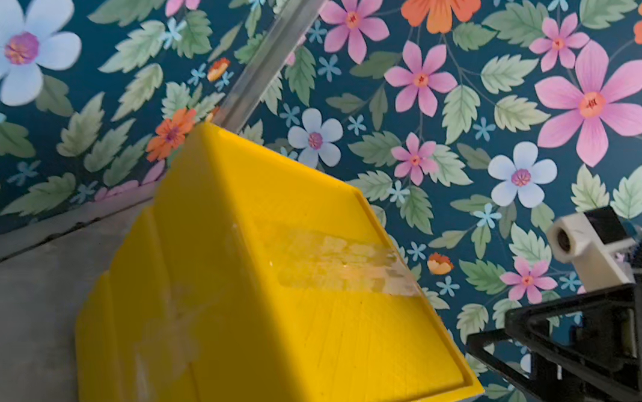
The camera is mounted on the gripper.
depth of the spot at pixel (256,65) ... 59.7cm.
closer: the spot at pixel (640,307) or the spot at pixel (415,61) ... The spot at pixel (640,307).
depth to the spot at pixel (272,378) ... 18.0cm.
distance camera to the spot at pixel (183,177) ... 27.3cm.
